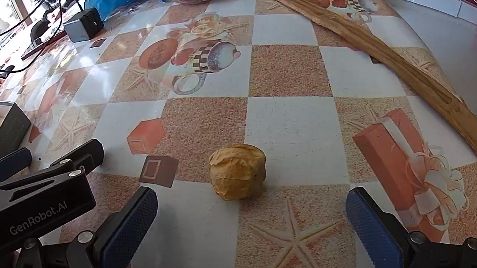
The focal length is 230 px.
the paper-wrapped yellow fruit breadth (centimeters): 3
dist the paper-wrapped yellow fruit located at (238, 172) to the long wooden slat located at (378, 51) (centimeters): 16
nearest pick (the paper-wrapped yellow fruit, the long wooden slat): paper-wrapped yellow fruit
